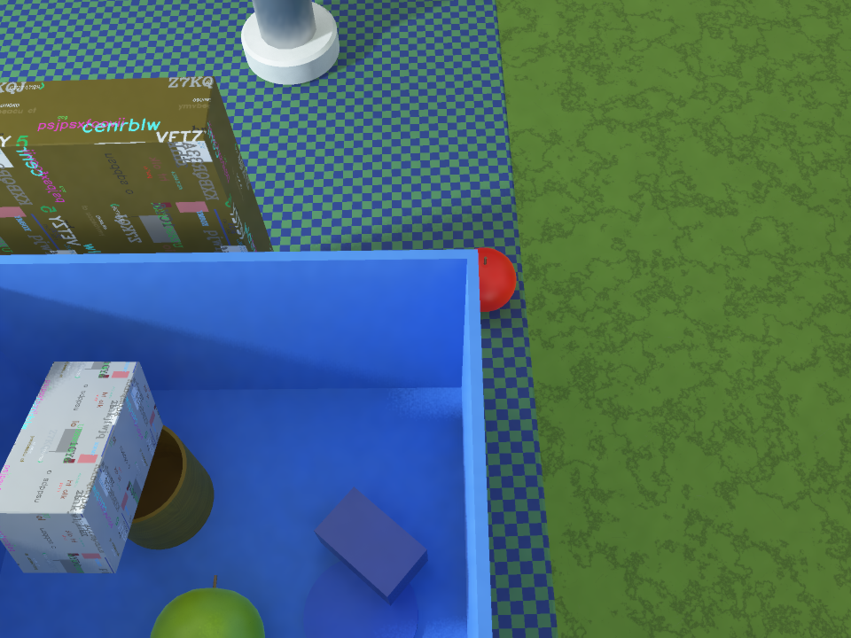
The depth of point (784, 572) is 129.6 cm.
The distance from the camera to the block at (371, 545) is 62.6 cm.
The block at (371, 545) lies at a distance from point (3, 533) of about 25.7 cm.
The distance from the camera to the box at (79, 468) is 51.7 cm.
Seen from the camera, point (3, 533) lies at a depth of 51.1 cm.
The distance from the camera to point (411, 128) exceeds that to point (180, 375) by 17.7 cm.
In camera coordinates, point (405, 517) has a depth of 68.1 cm.
The camera is separated from point (732, 71) by 182.2 cm.
